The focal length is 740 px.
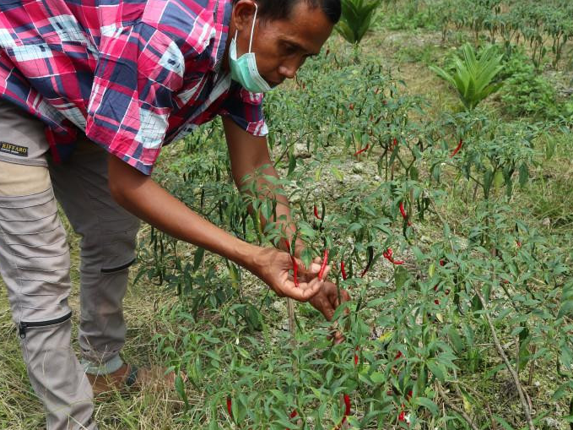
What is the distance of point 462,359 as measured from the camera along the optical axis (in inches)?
82.9

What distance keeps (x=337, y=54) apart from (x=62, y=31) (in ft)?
14.0

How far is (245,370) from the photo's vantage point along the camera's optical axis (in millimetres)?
1460

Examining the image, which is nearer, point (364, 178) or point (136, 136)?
point (136, 136)

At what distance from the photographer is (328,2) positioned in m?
1.58

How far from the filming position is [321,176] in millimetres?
3499

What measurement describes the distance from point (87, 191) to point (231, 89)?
1.89ft

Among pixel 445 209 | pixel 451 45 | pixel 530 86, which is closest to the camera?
pixel 445 209

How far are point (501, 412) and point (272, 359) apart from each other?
92cm

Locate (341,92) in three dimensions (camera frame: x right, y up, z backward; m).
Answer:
(0.24, 0.54, -3.27)

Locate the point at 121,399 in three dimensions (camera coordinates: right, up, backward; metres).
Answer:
(-0.51, -0.57, -2.25)

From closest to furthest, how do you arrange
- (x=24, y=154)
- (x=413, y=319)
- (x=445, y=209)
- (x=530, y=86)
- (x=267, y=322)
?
(x=413, y=319) → (x=24, y=154) → (x=267, y=322) → (x=445, y=209) → (x=530, y=86)

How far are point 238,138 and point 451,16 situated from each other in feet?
16.9

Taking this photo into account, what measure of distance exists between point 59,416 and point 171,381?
18.6 inches

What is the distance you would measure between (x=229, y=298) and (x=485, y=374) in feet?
2.94

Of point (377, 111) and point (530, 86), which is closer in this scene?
point (377, 111)

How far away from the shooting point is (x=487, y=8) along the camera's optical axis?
6525mm

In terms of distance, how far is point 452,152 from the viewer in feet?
9.35

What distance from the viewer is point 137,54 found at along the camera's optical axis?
5.08 feet

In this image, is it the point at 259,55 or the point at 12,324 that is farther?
the point at 12,324

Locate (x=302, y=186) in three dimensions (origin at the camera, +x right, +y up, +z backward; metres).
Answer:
(0.04, 0.08, -2.01)

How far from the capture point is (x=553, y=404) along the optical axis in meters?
2.16

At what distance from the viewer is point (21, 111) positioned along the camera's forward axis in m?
1.83
